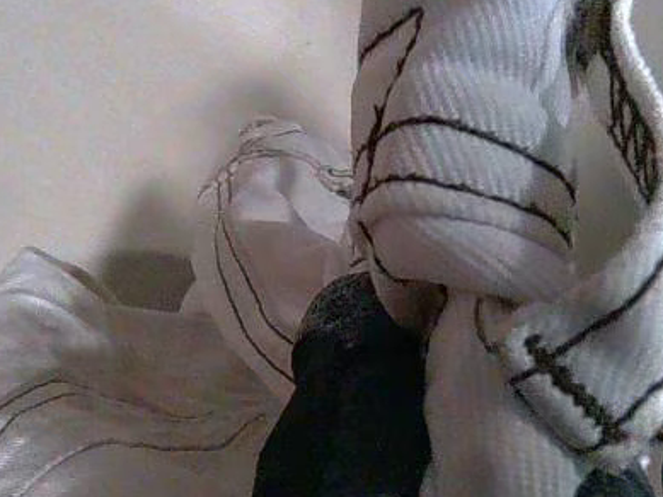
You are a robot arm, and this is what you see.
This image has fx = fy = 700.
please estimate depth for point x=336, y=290 8.0 cm.
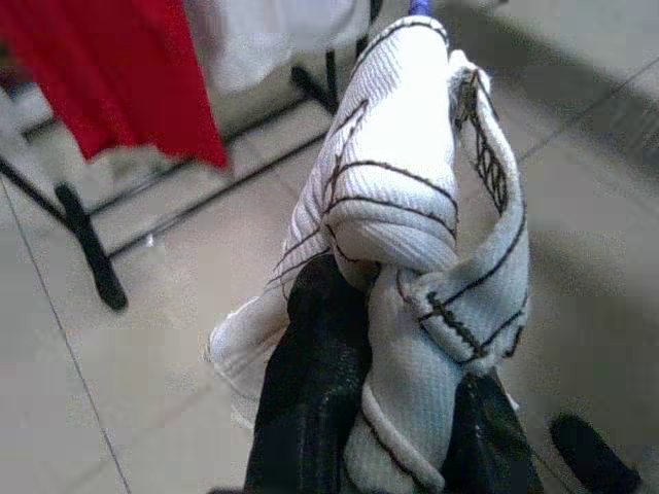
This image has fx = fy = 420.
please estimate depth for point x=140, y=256 84.7 cm.
